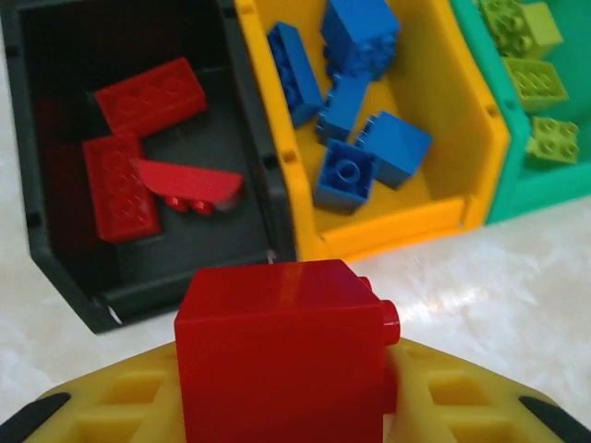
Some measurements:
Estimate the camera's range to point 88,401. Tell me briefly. About 6.1 cm from the camera.
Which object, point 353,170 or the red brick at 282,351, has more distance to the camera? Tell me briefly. I'd go with point 353,170.
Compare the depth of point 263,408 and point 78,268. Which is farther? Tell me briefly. Point 78,268 is more distant.
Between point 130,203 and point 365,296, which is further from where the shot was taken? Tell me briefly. That's point 130,203.
